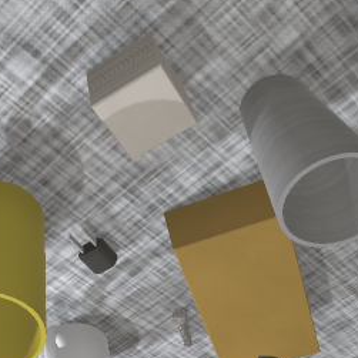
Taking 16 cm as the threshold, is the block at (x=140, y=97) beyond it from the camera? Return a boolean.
True

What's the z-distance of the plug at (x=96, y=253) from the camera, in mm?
About 472 mm.

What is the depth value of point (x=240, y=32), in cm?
About 40.4 cm.

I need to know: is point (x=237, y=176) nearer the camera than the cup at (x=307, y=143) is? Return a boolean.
False

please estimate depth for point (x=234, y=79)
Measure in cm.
About 42.3 cm.

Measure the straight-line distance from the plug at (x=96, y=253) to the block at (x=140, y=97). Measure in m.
About 0.160 m.

